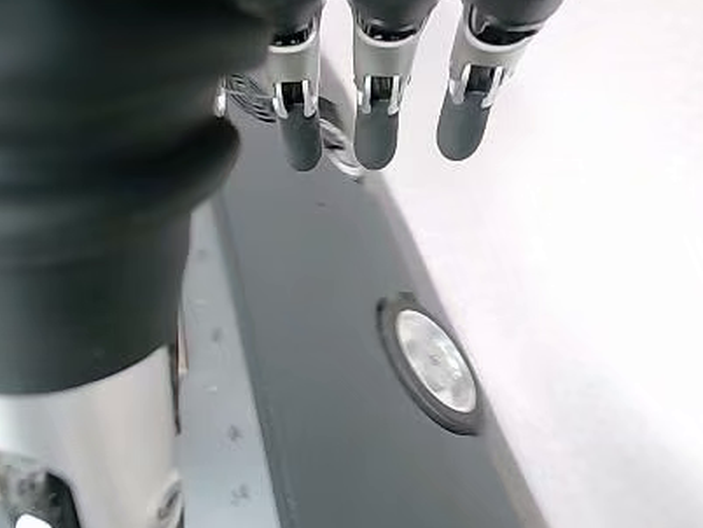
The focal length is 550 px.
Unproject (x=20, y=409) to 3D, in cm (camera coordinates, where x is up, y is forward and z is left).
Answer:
(-1.7, 6.0, 3.8)

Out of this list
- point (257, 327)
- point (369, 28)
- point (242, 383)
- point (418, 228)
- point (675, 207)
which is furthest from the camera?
point (418, 228)

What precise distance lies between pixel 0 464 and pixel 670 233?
73.3cm

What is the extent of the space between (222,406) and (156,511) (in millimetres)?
369

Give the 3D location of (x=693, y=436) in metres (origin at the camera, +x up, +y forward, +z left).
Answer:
(-0.178, 0.593, -0.348)

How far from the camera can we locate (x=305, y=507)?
1.249 feet

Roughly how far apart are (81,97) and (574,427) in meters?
0.710

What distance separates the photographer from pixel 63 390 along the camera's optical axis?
2.35 inches

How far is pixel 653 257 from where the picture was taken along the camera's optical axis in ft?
2.216

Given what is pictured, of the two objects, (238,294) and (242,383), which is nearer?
(242,383)

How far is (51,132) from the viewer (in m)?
0.048

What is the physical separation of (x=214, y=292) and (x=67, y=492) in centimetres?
43.0

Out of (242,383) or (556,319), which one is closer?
(242,383)

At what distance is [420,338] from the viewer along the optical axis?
28.10 inches

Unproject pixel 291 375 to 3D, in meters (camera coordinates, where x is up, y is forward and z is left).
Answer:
(-0.095, 0.465, 0.052)

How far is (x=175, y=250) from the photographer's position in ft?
0.204

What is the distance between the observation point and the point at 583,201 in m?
0.750

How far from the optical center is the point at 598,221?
73.0 centimetres

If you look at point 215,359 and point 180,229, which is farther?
point 215,359

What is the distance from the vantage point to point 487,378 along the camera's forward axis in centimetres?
75.2

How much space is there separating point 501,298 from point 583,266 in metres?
0.110

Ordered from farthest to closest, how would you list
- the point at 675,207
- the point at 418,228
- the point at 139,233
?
the point at 418,228
the point at 675,207
the point at 139,233

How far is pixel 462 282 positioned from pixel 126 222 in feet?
2.600
